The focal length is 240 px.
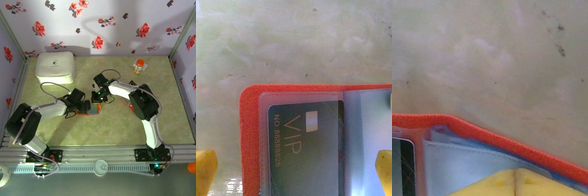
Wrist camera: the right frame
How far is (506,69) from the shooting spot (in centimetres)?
8.9

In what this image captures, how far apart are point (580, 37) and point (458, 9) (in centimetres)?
4.8

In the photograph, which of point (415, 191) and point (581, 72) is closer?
point (581, 72)

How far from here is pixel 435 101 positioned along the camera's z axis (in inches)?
4.55

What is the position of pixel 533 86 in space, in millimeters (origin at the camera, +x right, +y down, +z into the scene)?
(16, -4, 85)

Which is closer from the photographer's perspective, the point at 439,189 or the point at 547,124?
the point at 547,124

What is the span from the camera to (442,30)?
10.0cm

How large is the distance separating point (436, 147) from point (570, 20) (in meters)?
0.07

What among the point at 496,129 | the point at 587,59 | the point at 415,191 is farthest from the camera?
the point at 415,191

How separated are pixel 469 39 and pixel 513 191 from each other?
0.187ft

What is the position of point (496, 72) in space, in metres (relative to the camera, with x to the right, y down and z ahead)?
(0.003, -0.010, 0.092)

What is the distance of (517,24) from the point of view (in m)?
0.08

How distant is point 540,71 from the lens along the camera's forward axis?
8.2 cm

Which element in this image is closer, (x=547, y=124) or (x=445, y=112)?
(x=547, y=124)

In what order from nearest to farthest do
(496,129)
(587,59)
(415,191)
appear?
1. (587,59)
2. (496,129)
3. (415,191)

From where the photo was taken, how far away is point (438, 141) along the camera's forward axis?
0.11 meters

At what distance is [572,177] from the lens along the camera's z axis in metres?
0.09

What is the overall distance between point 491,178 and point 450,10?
65mm

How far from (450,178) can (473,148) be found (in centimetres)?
2.0

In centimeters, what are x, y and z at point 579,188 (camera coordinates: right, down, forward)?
(3.2, 3.3, 8.6)

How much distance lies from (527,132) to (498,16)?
4.4cm

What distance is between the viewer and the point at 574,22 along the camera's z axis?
71 mm

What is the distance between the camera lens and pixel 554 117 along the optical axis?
0.09 meters
